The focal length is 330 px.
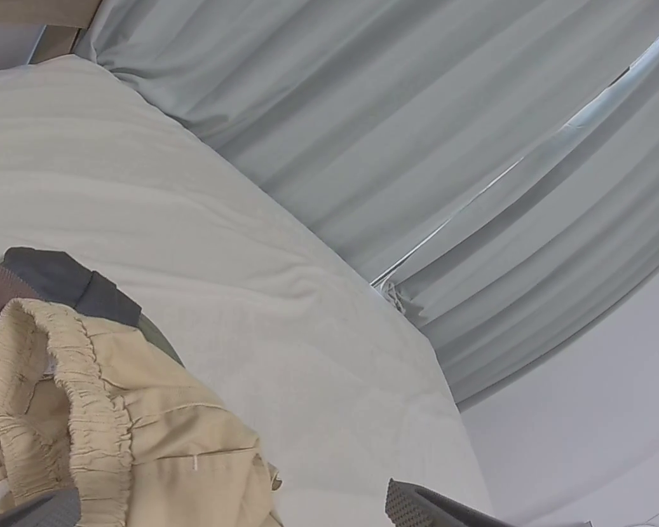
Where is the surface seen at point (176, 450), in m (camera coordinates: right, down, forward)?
(-0.069, 0.088, 0.128)

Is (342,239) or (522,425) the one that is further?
(522,425)

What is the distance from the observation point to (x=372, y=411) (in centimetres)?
66.6

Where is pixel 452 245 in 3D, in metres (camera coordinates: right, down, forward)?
(0.538, -0.088, 1.476)

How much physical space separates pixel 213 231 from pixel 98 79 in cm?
59.8

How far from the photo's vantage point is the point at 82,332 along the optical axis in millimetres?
154

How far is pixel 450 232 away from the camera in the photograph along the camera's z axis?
143.8 cm

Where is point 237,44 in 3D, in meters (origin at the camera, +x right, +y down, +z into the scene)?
(-0.231, -0.673, 0.905)

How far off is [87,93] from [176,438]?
842 millimetres

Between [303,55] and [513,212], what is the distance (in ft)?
3.38

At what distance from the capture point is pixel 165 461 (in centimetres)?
12.1

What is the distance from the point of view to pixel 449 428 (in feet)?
3.69

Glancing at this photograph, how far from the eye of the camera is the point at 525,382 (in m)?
2.06

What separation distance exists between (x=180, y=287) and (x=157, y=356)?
0.26 meters

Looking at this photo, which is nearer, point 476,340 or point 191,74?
point 191,74

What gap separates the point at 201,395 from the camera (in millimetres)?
167

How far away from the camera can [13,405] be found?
12.9cm

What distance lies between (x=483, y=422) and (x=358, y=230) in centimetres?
167.4

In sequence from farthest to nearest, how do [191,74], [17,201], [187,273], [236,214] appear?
1. [191,74]
2. [236,214]
3. [187,273]
4. [17,201]

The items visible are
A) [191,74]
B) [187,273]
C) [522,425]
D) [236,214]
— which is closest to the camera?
[187,273]

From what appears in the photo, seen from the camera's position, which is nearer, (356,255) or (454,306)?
(356,255)

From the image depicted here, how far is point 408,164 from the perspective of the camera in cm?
123.5

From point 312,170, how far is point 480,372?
1.62 m
